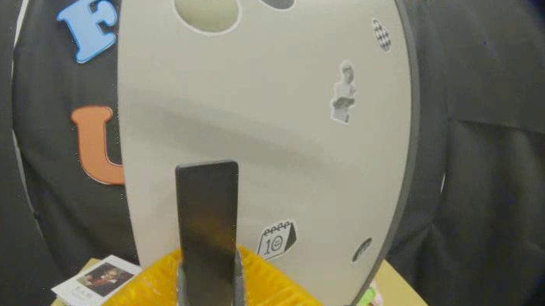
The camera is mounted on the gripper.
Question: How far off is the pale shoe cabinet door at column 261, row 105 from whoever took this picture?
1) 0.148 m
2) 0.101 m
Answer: 1)

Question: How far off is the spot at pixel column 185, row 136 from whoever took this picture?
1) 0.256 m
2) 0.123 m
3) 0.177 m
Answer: 2)

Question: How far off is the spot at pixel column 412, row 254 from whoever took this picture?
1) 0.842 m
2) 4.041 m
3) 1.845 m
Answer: 1)

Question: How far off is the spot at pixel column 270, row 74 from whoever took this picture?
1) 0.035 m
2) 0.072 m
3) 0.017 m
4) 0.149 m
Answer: 4)

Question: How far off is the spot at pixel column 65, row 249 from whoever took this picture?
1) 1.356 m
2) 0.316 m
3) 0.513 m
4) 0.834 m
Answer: 3)

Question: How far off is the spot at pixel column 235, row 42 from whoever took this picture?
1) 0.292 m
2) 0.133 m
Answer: 2)

